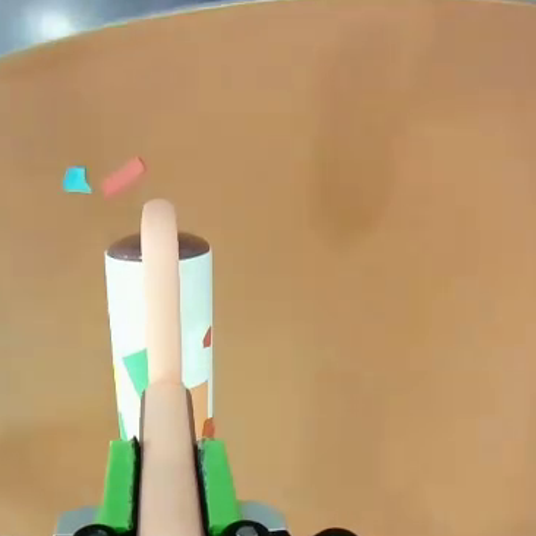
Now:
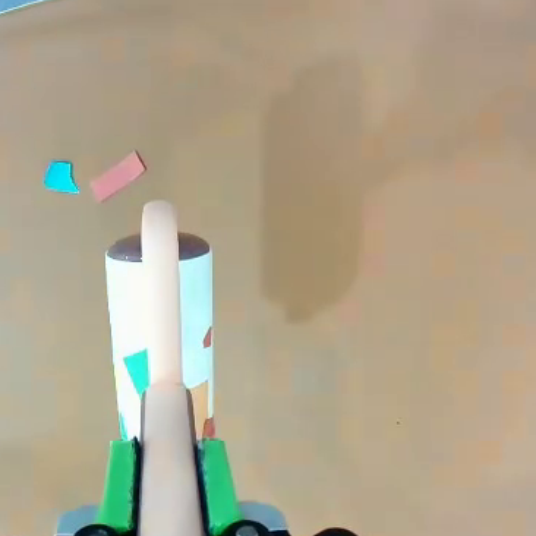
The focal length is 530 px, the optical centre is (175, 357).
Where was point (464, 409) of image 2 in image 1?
[414, 342]
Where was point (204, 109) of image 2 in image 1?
[190, 120]
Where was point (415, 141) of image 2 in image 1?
[351, 132]
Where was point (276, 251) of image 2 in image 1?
[251, 226]
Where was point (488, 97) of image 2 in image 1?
[405, 93]
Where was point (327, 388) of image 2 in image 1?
[299, 336]
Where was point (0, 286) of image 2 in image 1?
[22, 277]
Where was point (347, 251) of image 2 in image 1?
[306, 221]
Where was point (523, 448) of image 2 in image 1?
[468, 372]
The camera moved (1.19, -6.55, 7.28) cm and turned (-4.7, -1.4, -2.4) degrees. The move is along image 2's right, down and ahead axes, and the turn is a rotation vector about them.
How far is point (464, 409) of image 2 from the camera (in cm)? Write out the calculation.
Same point in image 1: (414, 342)
Lens distortion: too large to triangulate
Depth by eye ≈ 28.8 cm
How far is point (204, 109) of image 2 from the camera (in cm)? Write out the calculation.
Same point in image 1: (190, 120)
Lens distortion: too large to triangulate
Depth by eye ≈ 29.2 cm
